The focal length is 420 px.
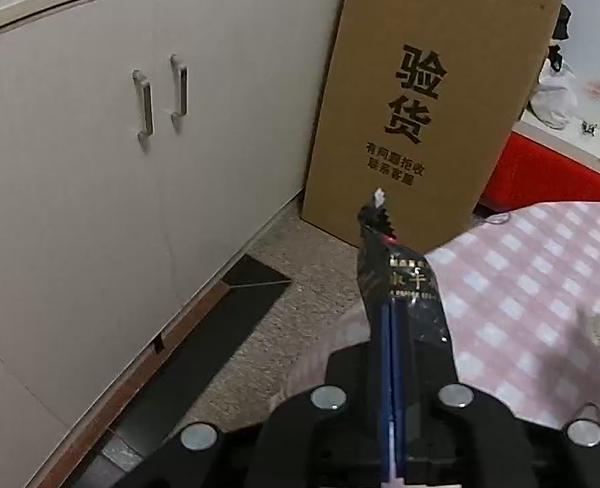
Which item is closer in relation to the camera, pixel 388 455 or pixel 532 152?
pixel 388 455

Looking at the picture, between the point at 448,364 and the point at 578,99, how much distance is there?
1544mm

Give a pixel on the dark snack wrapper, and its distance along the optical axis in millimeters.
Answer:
[397, 285], 125 millimeters

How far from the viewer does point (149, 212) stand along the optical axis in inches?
25.77

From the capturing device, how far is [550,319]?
7.60 inches

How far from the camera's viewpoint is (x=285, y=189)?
108.7cm

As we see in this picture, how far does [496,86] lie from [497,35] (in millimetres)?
110

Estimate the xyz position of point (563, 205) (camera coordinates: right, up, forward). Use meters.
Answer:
(0.198, 0.027, 0.268)

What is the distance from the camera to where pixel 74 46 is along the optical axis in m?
0.377

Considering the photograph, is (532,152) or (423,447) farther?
(532,152)

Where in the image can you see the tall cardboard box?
(428,95)

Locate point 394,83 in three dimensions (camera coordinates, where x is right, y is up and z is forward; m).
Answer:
(0.200, 0.350, 0.845)

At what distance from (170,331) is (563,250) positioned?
0.831 m

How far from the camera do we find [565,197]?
1071 millimetres

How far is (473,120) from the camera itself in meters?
0.804

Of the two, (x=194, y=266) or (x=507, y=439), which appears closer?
(x=507, y=439)

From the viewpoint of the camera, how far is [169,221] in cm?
71.2

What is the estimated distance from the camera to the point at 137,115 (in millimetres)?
525

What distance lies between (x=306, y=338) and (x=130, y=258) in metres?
0.472
